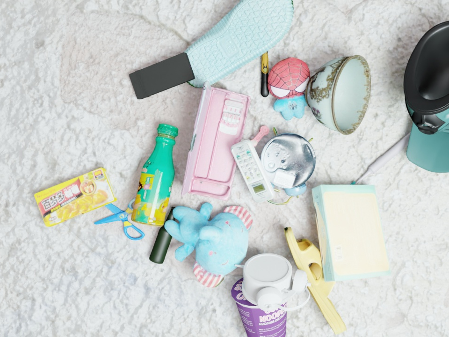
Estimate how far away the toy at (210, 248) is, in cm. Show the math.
Edge pixels: (164, 225), (251, 225)
Physical size ≈ 18.1 cm
Size in pixels = 251 − 164 = 87 px
Focal length ≈ 430 px
Distance from the camera = focal length × physical size / size in pixels = 430 × 18.1 / 87 = 89.5 cm
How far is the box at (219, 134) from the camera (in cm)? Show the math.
Edge pixels: (227, 90), (204, 196)
Physical size ≈ 22.1 cm
Size in pixels = √((227 − 204)² + (196 − 90)²) = 108 px
Distance from the camera = focal length × physical size / size in pixels = 430 × 22.1 / 108 = 88.0 cm
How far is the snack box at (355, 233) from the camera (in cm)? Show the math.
Edge pixels: (344, 184), (357, 278)
Physical size ≈ 19.6 cm
Size in pixels = √((357 − 344)² + (278 − 184)²) = 95 px
Distance from the camera = focal length × physical size / size in pixels = 430 × 19.6 / 95 = 88.7 cm
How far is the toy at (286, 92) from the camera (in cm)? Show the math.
Edge pixels: (294, 57), (286, 120)
Physical size ≈ 13.4 cm
Size in pixels = √((294 − 286)² + (120 − 57)²) = 64 px
Distance from the camera = focal length × physical size / size in pixels = 430 × 13.4 / 64 = 90.0 cm
